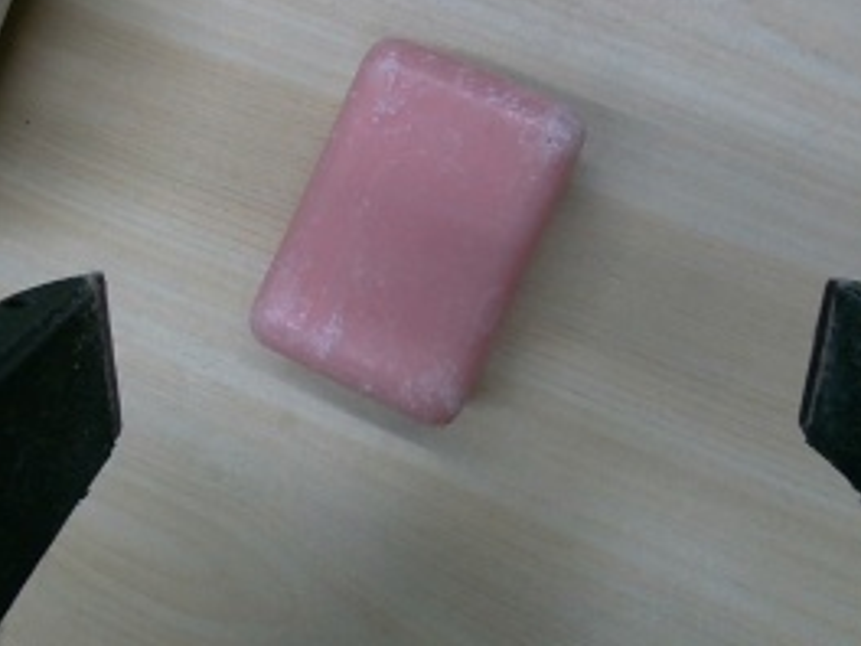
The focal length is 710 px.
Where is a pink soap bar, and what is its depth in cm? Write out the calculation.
Position in the image: (415, 223)
Edge pixels: (345, 382), (489, 68)
Apparent size = √((489 - 345)² + (382 - 68)²) = 345 px
Actual size ≈ 7.6 cm
Distance = focal length × actual size / apparent size = 710 × 7.6 / 345 = 15.6 cm
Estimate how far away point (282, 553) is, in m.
0.185
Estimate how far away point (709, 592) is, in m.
0.169
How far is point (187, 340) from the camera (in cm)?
19.0
